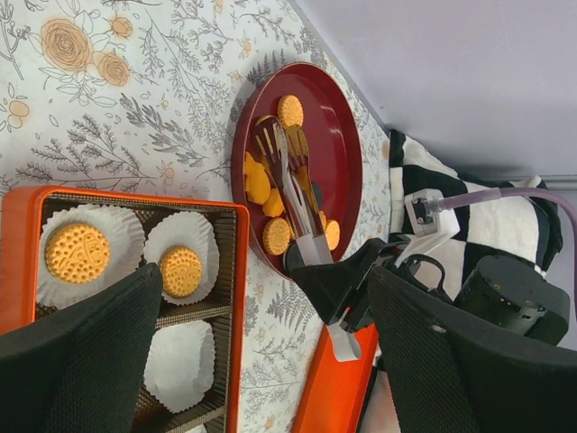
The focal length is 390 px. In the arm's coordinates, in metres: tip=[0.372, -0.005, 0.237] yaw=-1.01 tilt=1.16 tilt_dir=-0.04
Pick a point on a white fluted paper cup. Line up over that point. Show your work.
White fluted paper cup: pixel (114, 220)
Spot straight below the gripper: (38, 243)
Gap right in the picture ≈ 0.058 m
Gap up in the picture ≈ 0.015 m
Picture right, in the arm's axes = (cos(yaw), sin(yaw)) = (cos(-1.01), sin(-1.01)) = (0.532, -0.847)
Picture up, in the arm's axes = (-sin(yaw), cos(yaw)) = (0.847, 0.532)
Move = gap right × picture right + gap up × picture up = 0.058 × (0.532, -0.847) + 0.015 × (0.847, 0.532) = (0.044, -0.041) m
Goal = tip + move = (0.372, -0.005) + (0.044, -0.041) = (0.416, -0.046) m
Distance to move = √(0.044² + (-0.041)²) = 0.060 m
Lined up before the move (within 0.02 m)? 0.060 ≥ 0.02, so no
